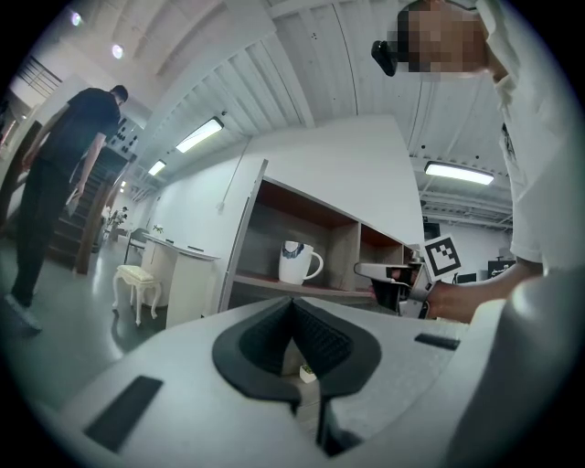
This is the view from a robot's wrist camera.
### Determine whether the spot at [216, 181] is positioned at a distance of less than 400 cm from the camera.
Yes.

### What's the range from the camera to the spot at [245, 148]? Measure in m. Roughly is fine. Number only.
1.89

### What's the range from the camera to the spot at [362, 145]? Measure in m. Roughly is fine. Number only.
1.12

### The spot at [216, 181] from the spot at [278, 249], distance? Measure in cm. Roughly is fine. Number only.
201

